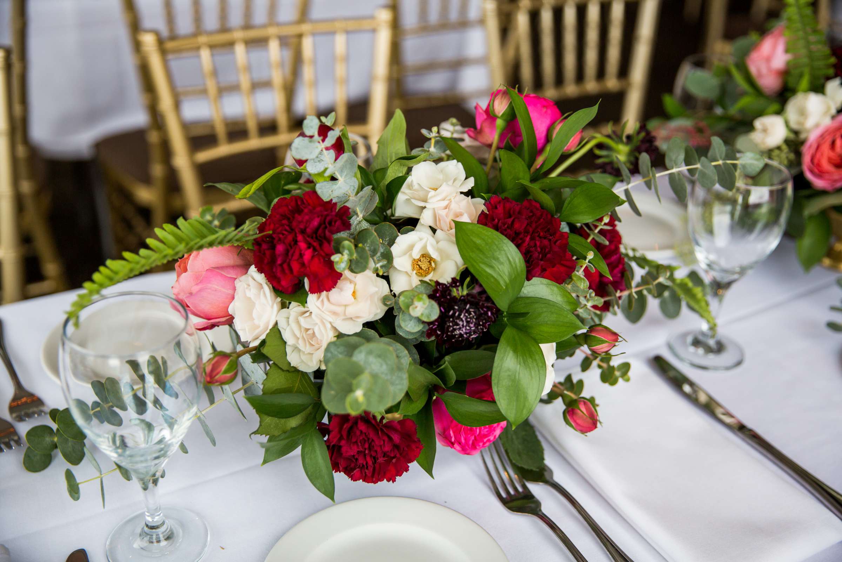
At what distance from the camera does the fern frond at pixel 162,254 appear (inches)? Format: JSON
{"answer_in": 29.0}
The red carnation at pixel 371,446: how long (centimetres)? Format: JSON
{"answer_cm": 7.0}
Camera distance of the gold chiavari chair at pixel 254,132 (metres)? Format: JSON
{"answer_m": 1.544}
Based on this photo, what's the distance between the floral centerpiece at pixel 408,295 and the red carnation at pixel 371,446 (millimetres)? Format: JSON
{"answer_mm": 115}
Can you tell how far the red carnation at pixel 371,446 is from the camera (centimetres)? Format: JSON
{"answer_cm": 76.1}
